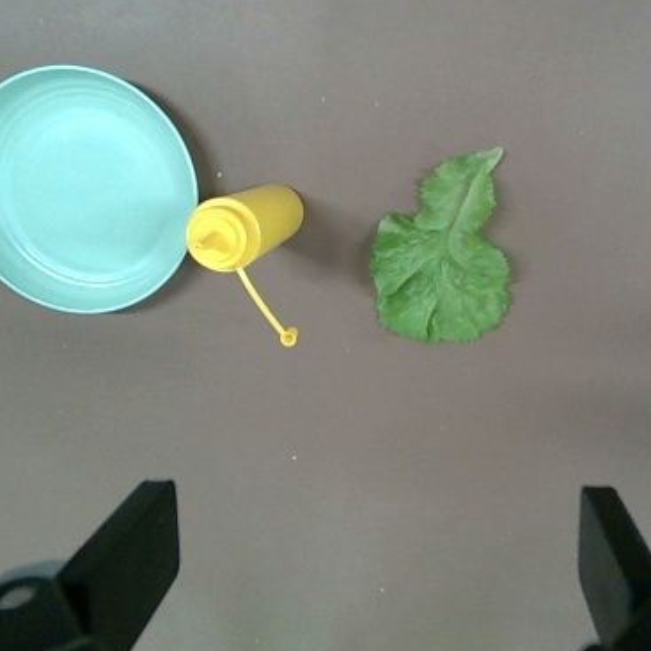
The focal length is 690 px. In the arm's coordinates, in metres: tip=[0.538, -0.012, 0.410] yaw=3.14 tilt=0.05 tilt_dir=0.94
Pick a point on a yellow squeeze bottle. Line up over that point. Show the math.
Yellow squeeze bottle: at (235, 229)
Spot straight below the gripper: (427, 246)
Gap right in the image ≈ -0.113 m
Gap up in the image ≈ 0.033 m
Image right, in the arm's axes = (cos(yaw), sin(yaw)) = (cos(3.14), sin(3.14)) = (-1.000, 0.002)
Image up, in the arm's axes = (-sin(yaw), cos(yaw)) = (-0.002, -1.000)
Move = gap right × image right + gap up × image up = -0.113 × (-1.000, 0.002) + 0.033 × (-0.002, -1.000) = (0.113, -0.033) m
New position = tip + move = (0.538, -0.012) + (0.113, -0.033) = (0.651, -0.045) m
Length of the move = √(0.113² + (-0.033)²) = 0.118 m
Lined up already (within 0.02 m)? 0.118 ≥ 0.02, so no
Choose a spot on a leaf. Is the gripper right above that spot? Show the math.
Leaf: at (439, 275)
Spot straight below the gripper: (427, 246)
Gap right in the image ≈ 0.009 m
Gap up in the image ≈ -0.025 m
Image right, in the arm's axes = (cos(yaw), sin(yaw)) = (cos(3.14), sin(3.14)) = (-1.000, 0.002)
Image up, in the arm's axes = (-sin(yaw), cos(yaw)) = (-0.002, -1.000)
Move = gap right × image right + gap up × image up = 0.009 × (-1.000, 0.002) + (-0.025) × (-0.002, -1.000) = (-0.009, 0.025) m
New position = tip + move = (0.538, -0.012) + (-0.009, 0.025) = (0.529, 0.013) m
Length of the move = √((-0.009)² + 0.025²) = 0.027 m
Lined up (within 0.02 m)? 0.027 ≥ 0.02, so no
